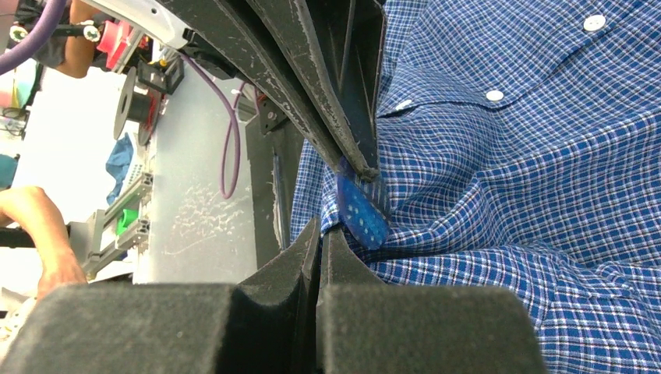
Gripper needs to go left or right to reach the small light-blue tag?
right

